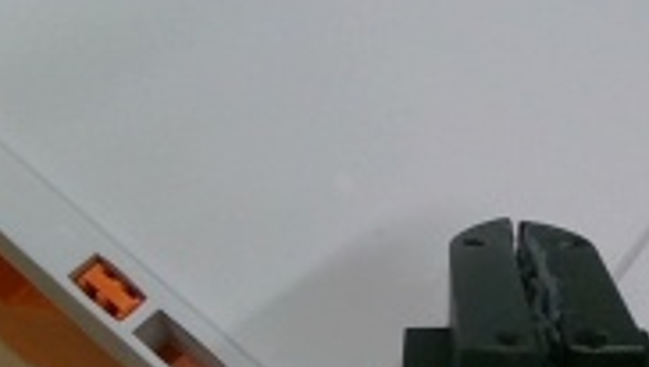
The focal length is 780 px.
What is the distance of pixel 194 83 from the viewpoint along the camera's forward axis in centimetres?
13.0

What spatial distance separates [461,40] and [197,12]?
4.5 cm

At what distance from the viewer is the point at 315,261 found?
115 millimetres

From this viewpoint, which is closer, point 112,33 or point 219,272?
point 219,272

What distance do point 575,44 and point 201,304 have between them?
0.081 metres

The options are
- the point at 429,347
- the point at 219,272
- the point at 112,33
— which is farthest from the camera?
the point at 112,33

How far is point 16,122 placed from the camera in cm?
12.4

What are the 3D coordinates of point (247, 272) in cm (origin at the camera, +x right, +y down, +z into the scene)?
(-1.1, 1.3, 11.3)

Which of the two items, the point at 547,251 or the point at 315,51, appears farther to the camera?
the point at 315,51

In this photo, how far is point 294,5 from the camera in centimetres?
13.9

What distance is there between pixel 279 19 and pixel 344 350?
2.36 inches

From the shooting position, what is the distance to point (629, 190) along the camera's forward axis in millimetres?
124

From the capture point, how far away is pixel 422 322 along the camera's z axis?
0.356 feet

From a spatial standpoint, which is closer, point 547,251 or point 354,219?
point 547,251

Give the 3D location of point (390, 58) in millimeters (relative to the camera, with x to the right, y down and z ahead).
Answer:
(12, -21, 135)

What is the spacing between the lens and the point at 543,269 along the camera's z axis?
88mm

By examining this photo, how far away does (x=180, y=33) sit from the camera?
135 millimetres

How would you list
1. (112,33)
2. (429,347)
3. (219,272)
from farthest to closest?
(112,33)
(219,272)
(429,347)

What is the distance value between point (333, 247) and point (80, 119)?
4.3 centimetres

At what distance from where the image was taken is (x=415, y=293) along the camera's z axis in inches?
4.45

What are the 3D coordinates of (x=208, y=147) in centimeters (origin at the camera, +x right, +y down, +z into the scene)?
(-1.7, -0.5, 12.4)

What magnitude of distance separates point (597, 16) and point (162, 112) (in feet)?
0.262
